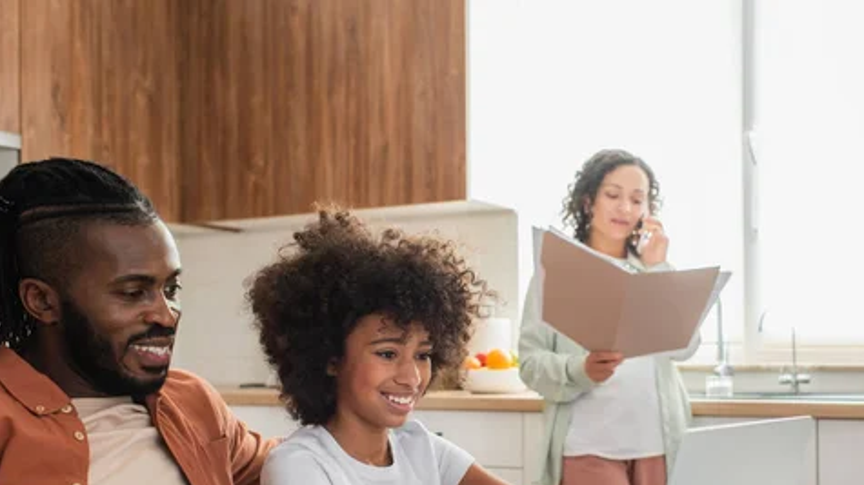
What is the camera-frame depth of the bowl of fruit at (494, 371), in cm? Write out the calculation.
Edge pixels: (462, 384), (524, 384)
Actual size parallel to the image plane ≈ 18.5 cm
Size in the image = 524 − 462 = 62 px
Focal length ≈ 1050 px
Distance from the camera = focal length × actual size ÷ size in the image = 1050 × 18.5 ÷ 62 = 313.3 cm
